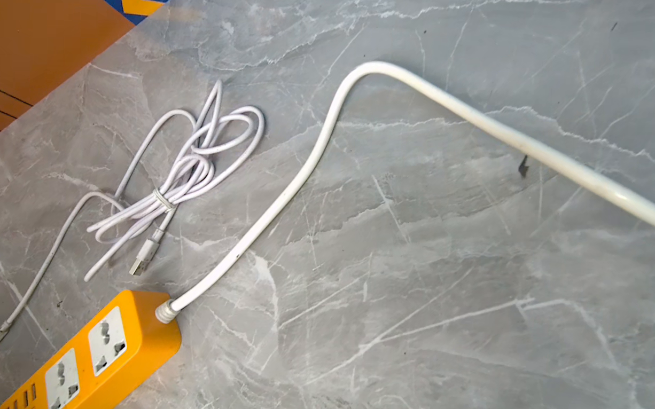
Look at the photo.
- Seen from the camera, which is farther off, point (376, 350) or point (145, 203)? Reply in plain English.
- Point (145, 203) is more distant.
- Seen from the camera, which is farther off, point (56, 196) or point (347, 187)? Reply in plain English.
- Point (56, 196) is more distant.
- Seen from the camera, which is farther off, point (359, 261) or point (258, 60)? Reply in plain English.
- Point (258, 60) is more distant.
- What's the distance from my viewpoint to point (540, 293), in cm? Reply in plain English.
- Estimated at 16.6 cm.
